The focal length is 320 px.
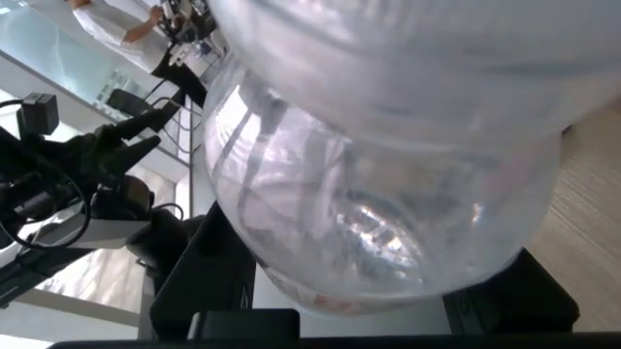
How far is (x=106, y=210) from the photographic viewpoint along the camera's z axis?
43.4 cm

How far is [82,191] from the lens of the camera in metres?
0.410

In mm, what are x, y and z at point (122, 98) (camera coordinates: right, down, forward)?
(-1901, -773, 3228)

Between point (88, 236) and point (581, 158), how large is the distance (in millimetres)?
626

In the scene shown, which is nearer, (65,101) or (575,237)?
(575,237)

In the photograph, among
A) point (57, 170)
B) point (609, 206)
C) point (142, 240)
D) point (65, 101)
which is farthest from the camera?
point (65, 101)

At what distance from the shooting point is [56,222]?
429mm

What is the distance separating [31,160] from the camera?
385mm

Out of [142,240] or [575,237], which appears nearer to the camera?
[575,237]

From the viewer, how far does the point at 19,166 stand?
382 mm

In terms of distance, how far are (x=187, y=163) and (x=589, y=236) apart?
3.438m

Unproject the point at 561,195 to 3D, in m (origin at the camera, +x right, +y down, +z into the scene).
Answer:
(0.292, 0.025, 0.362)

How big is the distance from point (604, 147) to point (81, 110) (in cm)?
338.0

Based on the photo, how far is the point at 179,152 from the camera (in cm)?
342.5

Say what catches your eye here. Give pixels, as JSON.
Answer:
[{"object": "bottle", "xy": [389, 184]}]

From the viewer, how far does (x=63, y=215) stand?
0.424m

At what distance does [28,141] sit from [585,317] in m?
0.627

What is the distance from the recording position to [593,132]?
1.237ft
